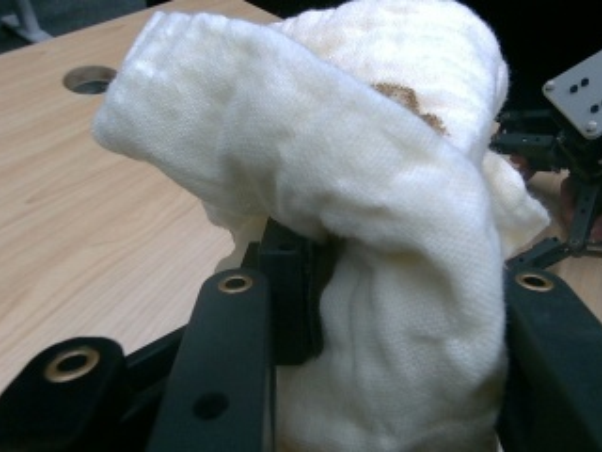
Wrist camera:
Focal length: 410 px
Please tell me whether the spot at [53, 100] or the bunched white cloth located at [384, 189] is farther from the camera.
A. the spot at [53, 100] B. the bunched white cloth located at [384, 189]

A.

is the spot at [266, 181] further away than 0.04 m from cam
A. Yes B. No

A.

